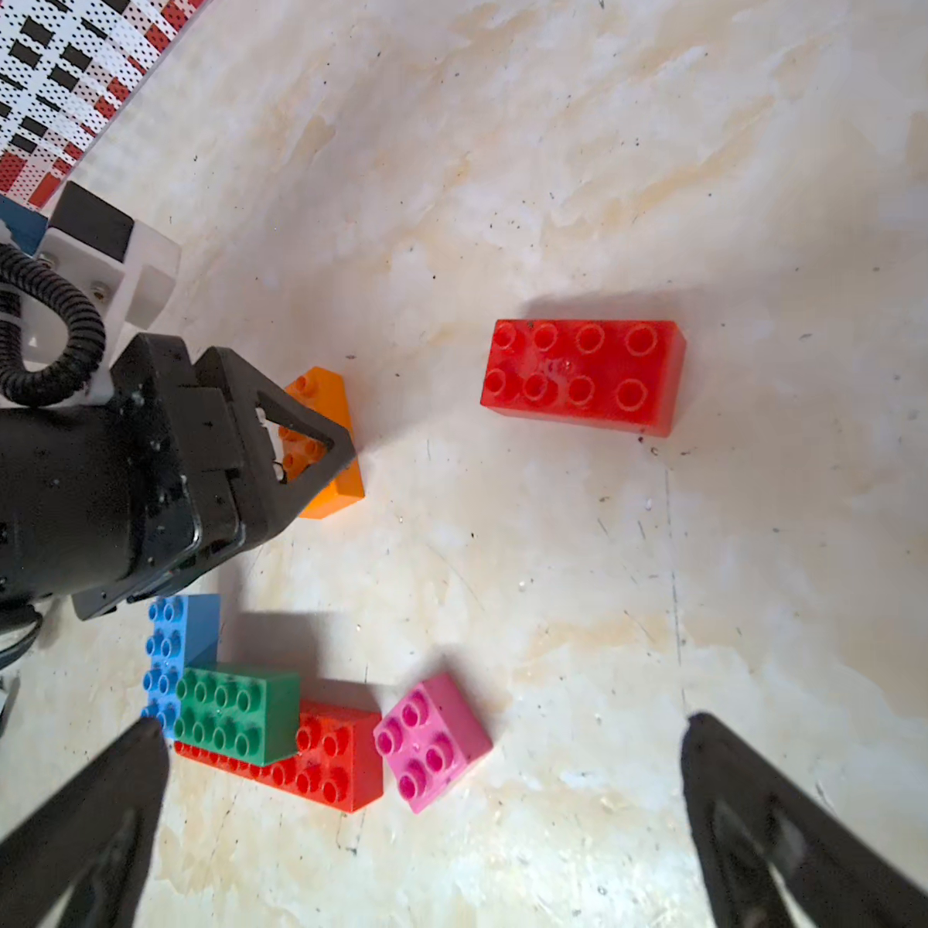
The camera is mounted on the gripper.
Input: Rejecting the object shown higher in the frame, which of the orange lego brick at (316, 388) or the green lego brick at (239, 704) would be chosen?
Output: the green lego brick
Input: Which of the orange lego brick at (316, 388) or the pink square brick at (430, 732) has the larger y coordinate if y increases downward in the image?
Output: the pink square brick
Input: Tap the green lego brick at (239, 704) on its side nearest the pink square brick at (430, 732). Does it scoot left or right as the camera sees it?
Output: left
Input: To make space for a caption beside the green lego brick at (239, 704), away from the pink square brick at (430, 732), should the image be padded on the right or left edge?
Output: left
